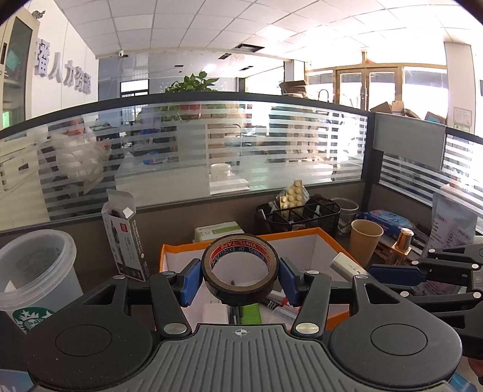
Operator: would the tape roll at 234,295 be more than 61 mm across
Answer yes or no.
Robot: No.
Operator: How far does the tape roll at 234,295 lie from the point of view of this shot? Report lengths in mm.
Robot: The camera is 126 mm from the tape roll at 234,295.
